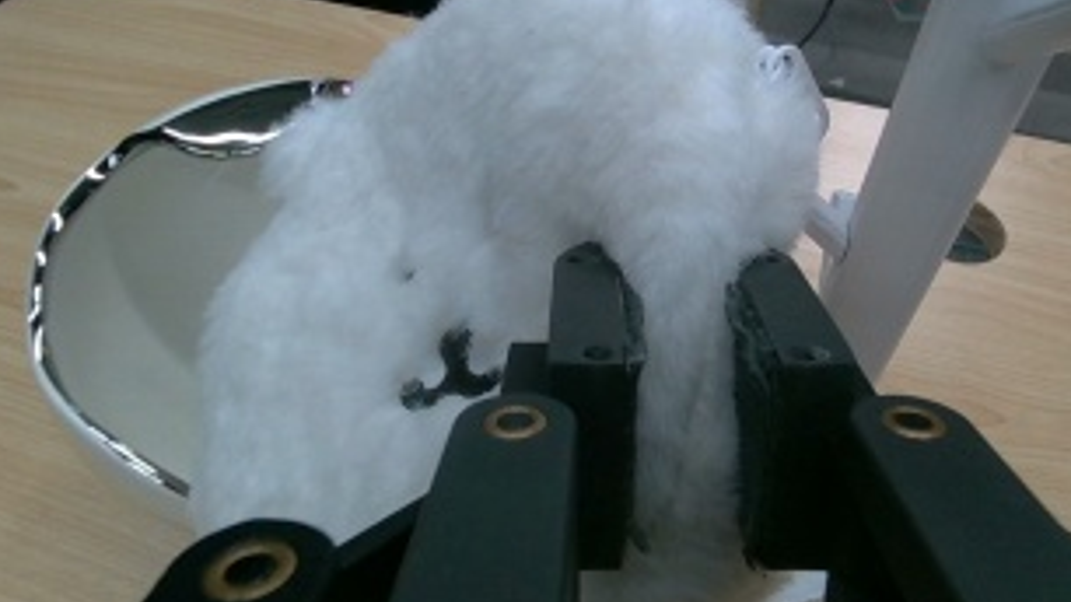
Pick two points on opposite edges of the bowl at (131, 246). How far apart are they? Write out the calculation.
Physical span: about 9.4 cm
Opposite edges: (84, 438), (220, 93)
Apparent span = sqrt((220 - 84)^2 + (438 - 93)^2) = 371 px
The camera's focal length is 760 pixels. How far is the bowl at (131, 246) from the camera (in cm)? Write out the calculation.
Distance = focal length * physical span / apparent span = 760 * 9.4 / 371 = 19.3 cm
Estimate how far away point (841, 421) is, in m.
0.072
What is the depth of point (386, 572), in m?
0.064
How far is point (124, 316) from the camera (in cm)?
21.2
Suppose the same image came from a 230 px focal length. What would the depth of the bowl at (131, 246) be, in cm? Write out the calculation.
Distance = focal length * physical span / apparent span = 230 * 9.4 / 371 = 5.8 cm
